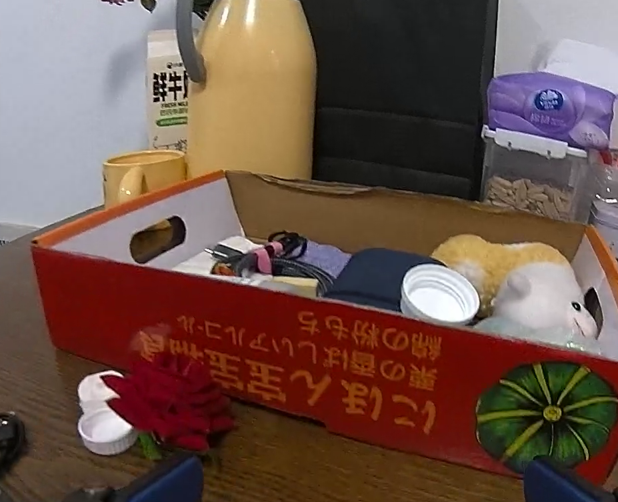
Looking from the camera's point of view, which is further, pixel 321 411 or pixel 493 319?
pixel 493 319

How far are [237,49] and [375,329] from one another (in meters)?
0.371

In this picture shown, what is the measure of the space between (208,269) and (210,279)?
0.151 m

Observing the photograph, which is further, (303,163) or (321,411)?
(303,163)

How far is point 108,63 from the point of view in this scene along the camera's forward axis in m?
0.870

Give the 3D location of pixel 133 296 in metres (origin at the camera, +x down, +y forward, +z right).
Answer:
(0.020, 0.236, -0.088)

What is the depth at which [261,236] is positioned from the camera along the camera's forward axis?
0.464 meters

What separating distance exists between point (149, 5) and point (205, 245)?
0.394 m

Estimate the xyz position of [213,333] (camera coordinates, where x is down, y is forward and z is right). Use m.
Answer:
(0.037, 0.223, -0.044)

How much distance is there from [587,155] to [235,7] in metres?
0.384

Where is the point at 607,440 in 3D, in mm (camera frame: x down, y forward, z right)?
(73, 162, 120)

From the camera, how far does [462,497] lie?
0.179 meters

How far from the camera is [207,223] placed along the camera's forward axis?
42.5cm

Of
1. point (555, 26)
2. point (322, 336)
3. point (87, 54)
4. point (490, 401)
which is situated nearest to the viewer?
point (490, 401)

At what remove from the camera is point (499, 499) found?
0.177 m

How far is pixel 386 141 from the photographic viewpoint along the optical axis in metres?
0.567

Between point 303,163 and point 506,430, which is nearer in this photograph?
point 506,430

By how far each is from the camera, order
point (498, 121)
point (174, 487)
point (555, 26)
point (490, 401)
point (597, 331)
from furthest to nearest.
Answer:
1. point (555, 26)
2. point (498, 121)
3. point (597, 331)
4. point (490, 401)
5. point (174, 487)

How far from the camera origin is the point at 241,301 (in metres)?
0.209

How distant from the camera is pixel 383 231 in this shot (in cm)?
41.6

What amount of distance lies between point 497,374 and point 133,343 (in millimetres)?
183

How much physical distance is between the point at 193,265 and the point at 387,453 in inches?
8.76

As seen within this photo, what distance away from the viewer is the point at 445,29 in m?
0.497
